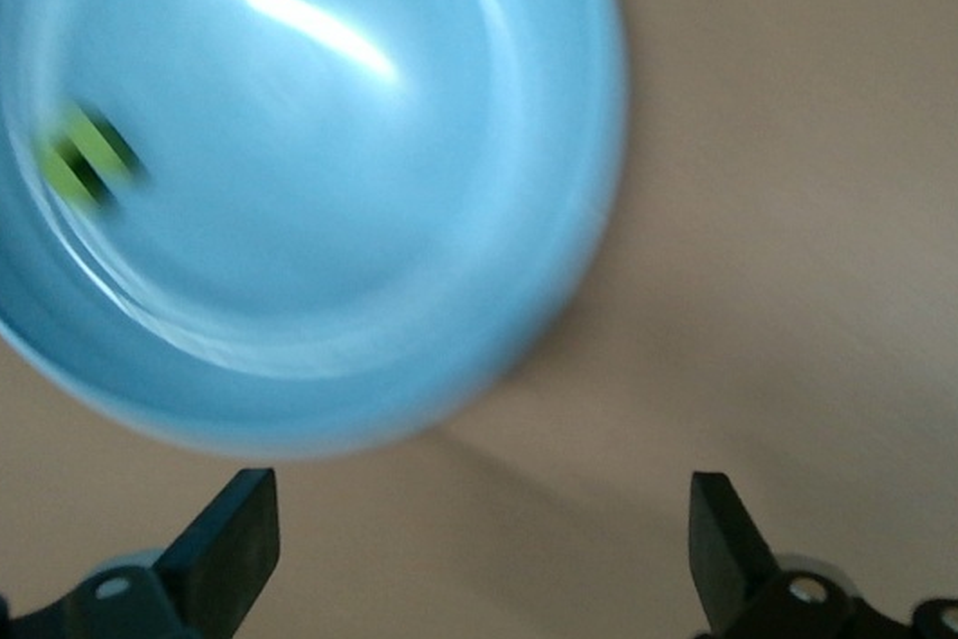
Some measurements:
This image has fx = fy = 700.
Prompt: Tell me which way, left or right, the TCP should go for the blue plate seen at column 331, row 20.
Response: Left, no doubt.

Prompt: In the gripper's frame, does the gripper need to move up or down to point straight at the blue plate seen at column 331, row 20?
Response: Move the gripper up.

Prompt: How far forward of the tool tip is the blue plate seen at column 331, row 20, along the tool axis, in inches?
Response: 1.8 inches along the approach axis.

